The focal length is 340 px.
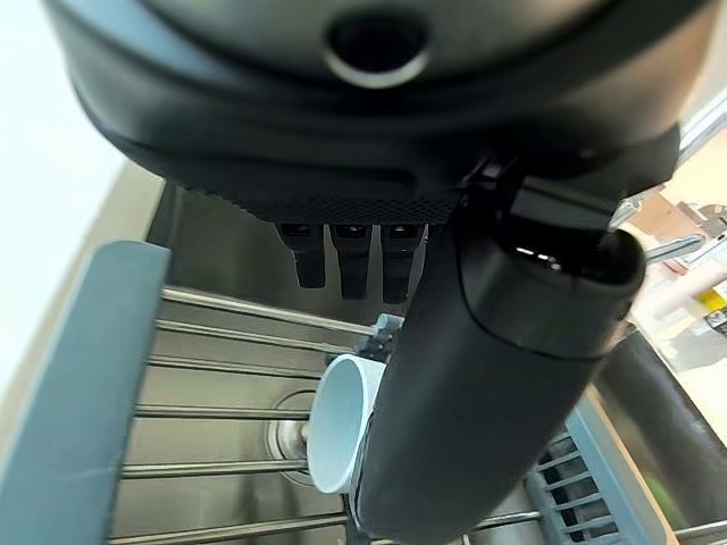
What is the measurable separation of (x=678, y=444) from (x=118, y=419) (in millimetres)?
631

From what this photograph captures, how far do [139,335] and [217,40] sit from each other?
13.2 centimetres

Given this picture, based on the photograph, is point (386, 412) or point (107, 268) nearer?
point (386, 412)

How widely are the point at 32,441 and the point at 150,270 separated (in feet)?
0.249

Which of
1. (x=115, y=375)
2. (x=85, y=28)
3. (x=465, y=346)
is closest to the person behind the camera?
(x=85, y=28)

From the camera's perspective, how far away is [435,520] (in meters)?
0.089

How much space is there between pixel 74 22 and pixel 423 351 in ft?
0.237

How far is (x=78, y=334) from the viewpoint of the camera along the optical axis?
0.128 meters

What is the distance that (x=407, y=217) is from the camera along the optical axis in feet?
0.276

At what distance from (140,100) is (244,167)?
1.6 cm

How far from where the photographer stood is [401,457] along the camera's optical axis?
3.18 inches

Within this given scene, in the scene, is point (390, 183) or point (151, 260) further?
point (151, 260)

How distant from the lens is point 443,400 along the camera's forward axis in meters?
0.069

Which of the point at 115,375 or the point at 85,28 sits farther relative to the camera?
the point at 115,375

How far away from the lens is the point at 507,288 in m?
0.056

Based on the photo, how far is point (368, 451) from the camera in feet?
0.315

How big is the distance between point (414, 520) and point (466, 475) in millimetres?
27

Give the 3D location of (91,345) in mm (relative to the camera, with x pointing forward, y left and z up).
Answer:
(127, 107, -22)

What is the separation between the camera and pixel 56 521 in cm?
9.6

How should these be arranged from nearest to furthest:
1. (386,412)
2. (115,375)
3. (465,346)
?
(465,346)
(386,412)
(115,375)

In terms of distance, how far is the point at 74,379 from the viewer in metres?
0.119

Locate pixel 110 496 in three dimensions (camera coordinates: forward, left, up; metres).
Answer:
(0.106, 0.083, -0.065)

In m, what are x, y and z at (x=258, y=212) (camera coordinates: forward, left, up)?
(0.089, 0.031, 0.019)
